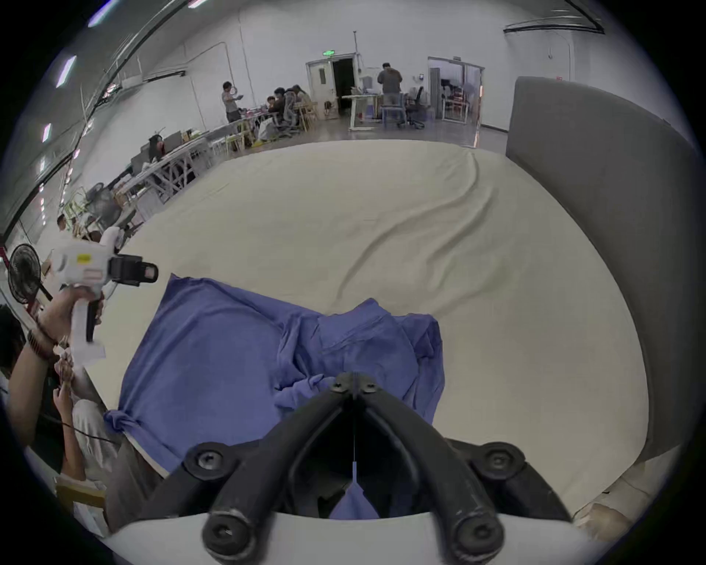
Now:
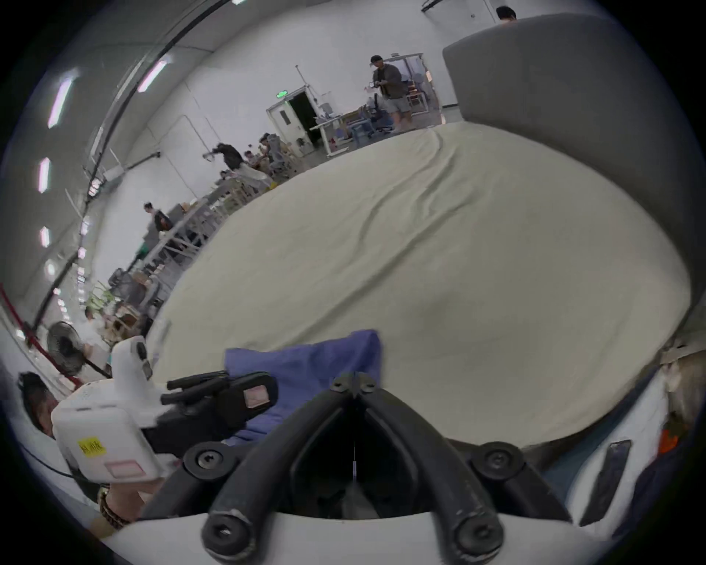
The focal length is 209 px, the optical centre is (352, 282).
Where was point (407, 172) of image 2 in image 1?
[430, 201]
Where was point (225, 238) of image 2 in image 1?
[205, 193]
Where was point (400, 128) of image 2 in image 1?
[433, 129]
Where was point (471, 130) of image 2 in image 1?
[514, 173]
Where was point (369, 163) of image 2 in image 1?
[390, 164]
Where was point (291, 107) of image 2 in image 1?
[333, 68]
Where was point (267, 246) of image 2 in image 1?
[237, 232]
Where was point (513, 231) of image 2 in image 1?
[524, 359]
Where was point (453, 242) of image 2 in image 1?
[454, 350]
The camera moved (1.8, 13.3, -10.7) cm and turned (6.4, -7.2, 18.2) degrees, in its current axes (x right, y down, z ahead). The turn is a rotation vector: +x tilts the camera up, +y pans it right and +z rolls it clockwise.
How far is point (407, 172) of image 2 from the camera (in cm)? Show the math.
Same point in image 1: (430, 201)
Lens distortion: too large to triangulate
Depth ≈ 59.3 cm
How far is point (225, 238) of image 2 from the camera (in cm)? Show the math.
Same point in image 1: (205, 193)
Lens distortion: too large to triangulate
Depth ≈ 98.7 cm
